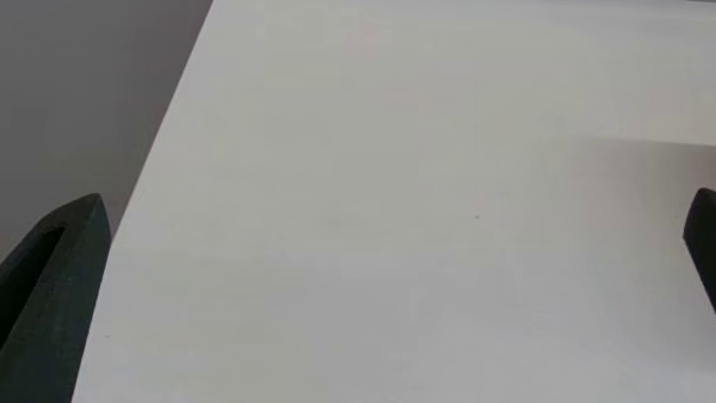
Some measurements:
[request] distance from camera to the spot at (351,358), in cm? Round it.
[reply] Roughly 37 centimeters.
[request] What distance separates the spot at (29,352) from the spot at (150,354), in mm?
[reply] Looks like 288 millimeters.
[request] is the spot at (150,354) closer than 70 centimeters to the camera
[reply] yes
